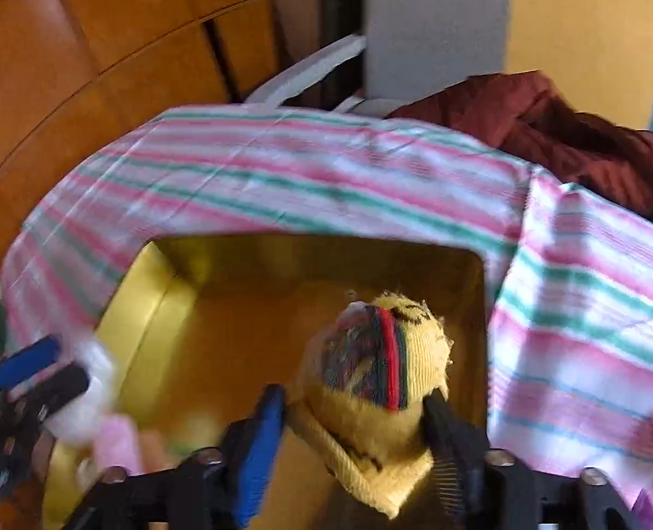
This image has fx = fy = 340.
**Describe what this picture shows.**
A gripper with black and blue parts is around a bundled yellow fabric item with a dark patterned band, above a shiny gold-coloured tray.

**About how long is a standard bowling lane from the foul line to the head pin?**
About 18 metres (60 feet)

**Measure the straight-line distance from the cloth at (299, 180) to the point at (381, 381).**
About 0.288 metres.

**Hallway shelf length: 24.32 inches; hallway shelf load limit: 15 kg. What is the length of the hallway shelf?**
The hallway shelf is 24.32 inches long.

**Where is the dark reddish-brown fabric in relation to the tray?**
Behind it, to the right

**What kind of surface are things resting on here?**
They are on a surface covered with a striped cloth in pink, white, green and blue.

